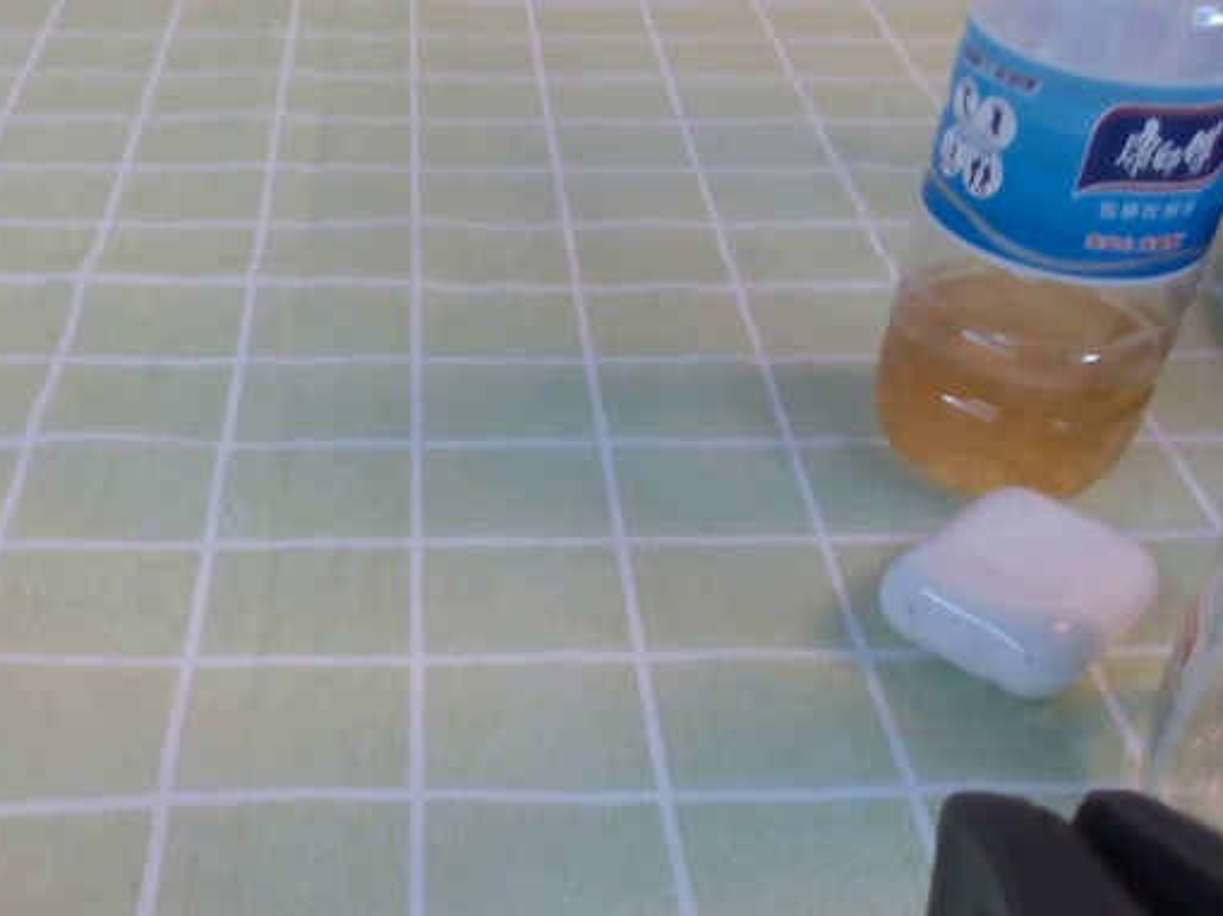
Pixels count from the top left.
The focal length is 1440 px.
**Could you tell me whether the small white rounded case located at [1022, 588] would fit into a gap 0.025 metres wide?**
no

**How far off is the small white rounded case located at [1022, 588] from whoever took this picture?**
301 millimetres

